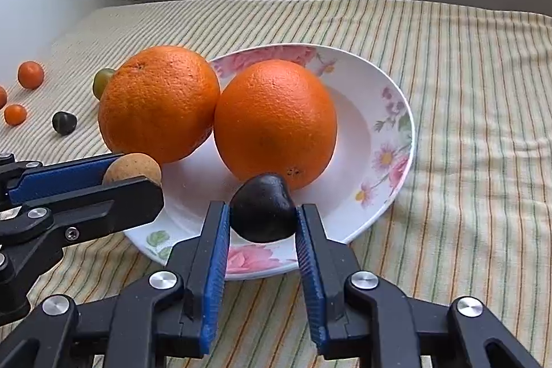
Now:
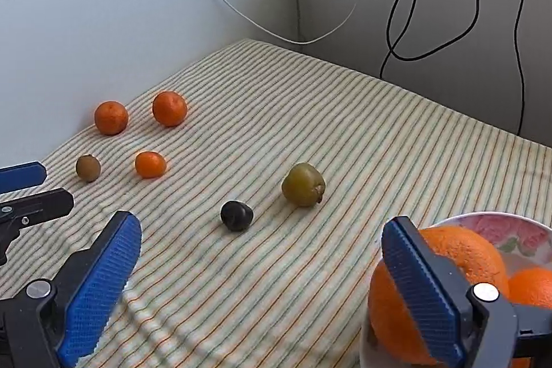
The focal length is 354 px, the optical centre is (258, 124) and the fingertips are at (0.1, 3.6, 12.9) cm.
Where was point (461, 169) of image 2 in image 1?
[251, 36]
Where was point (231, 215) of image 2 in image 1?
[57, 122]
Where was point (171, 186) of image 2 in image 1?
[29, 123]
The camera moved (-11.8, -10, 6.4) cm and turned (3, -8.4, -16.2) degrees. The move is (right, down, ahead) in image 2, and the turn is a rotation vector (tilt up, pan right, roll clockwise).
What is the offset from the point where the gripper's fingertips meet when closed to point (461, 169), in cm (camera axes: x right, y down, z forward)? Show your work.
Match in image 1: (251, 36)
Lens distortion: too large to triangulate
Depth by eye ≈ 27.6 cm
Right of the camera ≈ 18.1 cm
Down from the camera ≈ 4.0 cm
From the fingertips = (right, down, depth) - fingertips = (18.1, 4.0, 27.6) - (0.1, 3.6, 12.9) = (18.0, 0.4, 14.7) cm
Would the fingertips close on that exact spot? no
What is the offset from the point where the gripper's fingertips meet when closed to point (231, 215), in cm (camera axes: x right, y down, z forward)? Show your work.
Match in image 1: (57, 122)
Lens distortion: too large to triangulate
Depth by eye ≈ 25.4 cm
Right of the camera ≈ -2.0 cm
Down from the camera ≈ 6.8 cm
From the fingertips = (right, down, depth) - fingertips = (-2.0, 6.8, 25.4) - (0.1, 3.6, 12.9) = (-2.1, 3.2, 12.5) cm
Would the fingertips close on that exact spot? no
